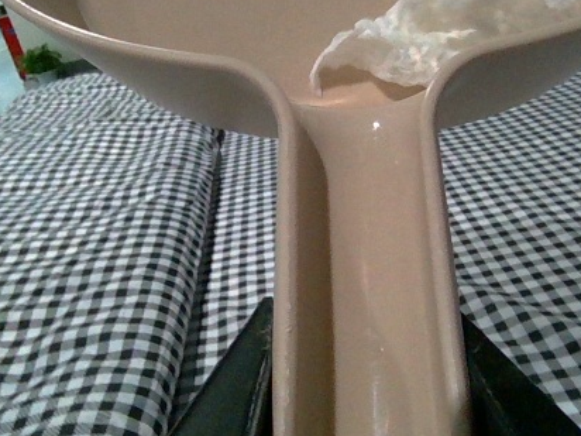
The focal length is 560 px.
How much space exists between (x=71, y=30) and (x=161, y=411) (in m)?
0.381

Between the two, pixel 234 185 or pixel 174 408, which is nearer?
pixel 174 408

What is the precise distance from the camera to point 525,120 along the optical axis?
897 millimetres

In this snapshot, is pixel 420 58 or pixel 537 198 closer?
pixel 420 58

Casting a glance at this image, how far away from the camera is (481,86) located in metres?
0.105

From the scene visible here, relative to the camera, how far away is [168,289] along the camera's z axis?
1.837 feet

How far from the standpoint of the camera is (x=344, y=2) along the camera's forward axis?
0.577 ft

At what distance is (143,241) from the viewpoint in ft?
2.038

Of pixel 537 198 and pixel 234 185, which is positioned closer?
pixel 537 198

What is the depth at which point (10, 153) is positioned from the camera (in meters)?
0.933

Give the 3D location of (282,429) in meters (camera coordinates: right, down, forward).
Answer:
(-0.001, 0.028, 0.076)

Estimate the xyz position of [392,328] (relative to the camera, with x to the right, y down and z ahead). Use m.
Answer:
(0.016, 0.017, 0.090)

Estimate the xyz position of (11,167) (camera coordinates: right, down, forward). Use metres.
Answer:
(-0.435, -0.080, 0.885)

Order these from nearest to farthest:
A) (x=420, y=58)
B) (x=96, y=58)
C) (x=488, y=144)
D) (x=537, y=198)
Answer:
(x=96, y=58), (x=420, y=58), (x=537, y=198), (x=488, y=144)

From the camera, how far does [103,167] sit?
0.842m

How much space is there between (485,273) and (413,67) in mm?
464

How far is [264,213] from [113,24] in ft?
2.004

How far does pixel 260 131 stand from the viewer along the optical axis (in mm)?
124

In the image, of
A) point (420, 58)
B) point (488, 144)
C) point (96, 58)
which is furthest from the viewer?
point (488, 144)

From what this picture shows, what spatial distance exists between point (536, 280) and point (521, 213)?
0.132 m

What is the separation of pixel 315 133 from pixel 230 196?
0.750 m

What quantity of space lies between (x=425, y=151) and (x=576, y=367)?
424 mm

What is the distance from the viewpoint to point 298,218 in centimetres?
9.0
